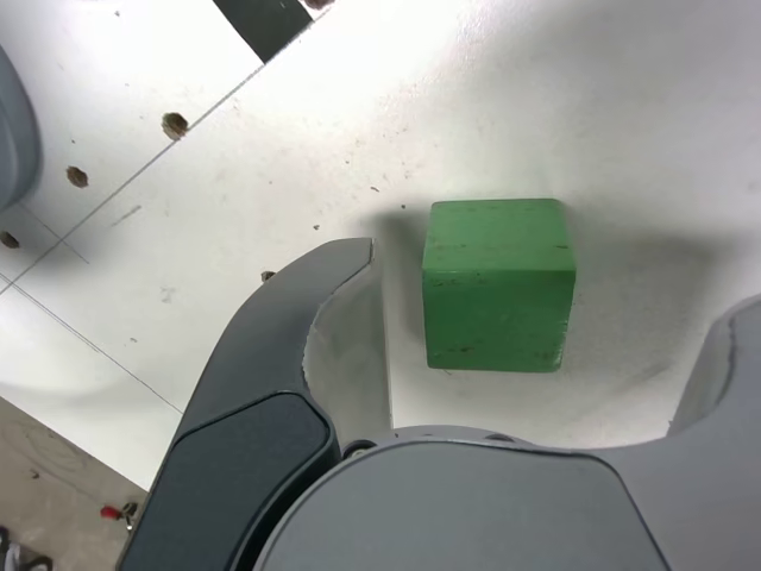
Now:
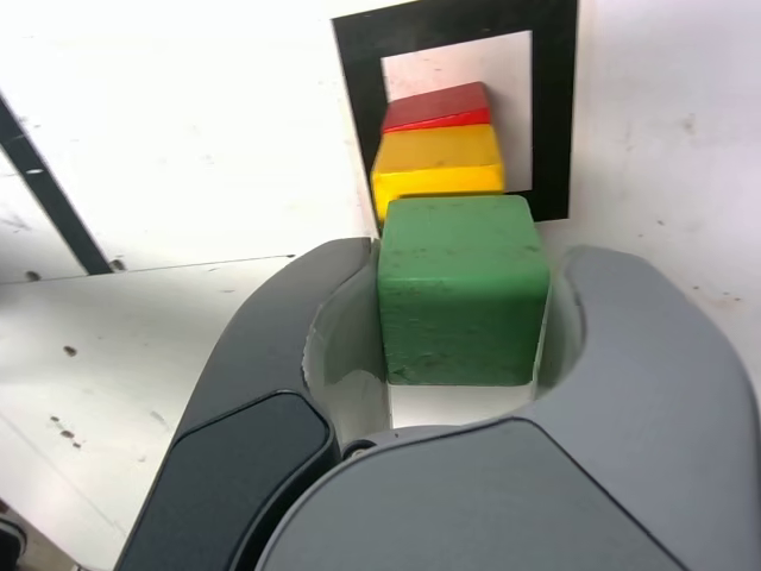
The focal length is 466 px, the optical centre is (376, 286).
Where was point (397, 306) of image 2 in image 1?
moved
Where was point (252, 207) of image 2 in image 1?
out of view
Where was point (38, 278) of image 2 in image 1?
[184, 126]
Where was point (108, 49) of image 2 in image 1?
out of view
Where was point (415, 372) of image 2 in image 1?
moved
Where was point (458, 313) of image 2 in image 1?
moved
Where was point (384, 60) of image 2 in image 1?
out of view
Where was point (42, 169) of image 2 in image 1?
out of view
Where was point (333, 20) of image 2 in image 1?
out of view
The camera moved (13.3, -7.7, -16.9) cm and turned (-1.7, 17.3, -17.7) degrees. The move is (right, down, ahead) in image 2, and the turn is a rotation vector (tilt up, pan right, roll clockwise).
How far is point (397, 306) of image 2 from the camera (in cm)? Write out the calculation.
Match in image 1: it moved, so can't triangulate
Depth by eye ≈ 11.1 cm
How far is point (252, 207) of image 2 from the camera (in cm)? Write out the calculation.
Match in image 1: out of view, so can't triangulate
Depth by eye ≈ 24.9 cm
